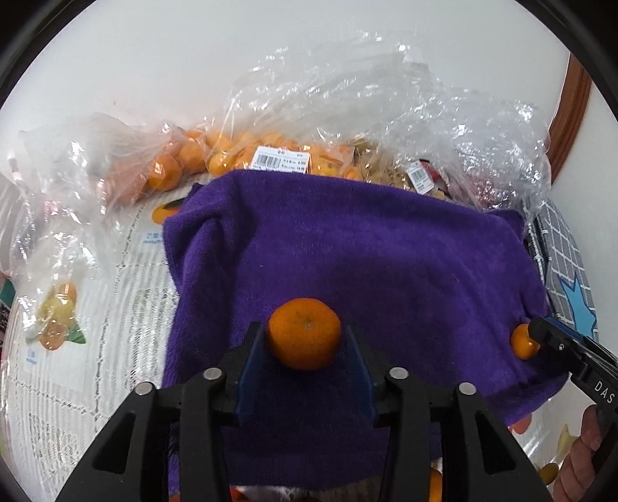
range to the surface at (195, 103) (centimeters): 22.4
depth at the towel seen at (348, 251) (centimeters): 18.9
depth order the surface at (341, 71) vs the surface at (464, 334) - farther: surface at (341, 71)
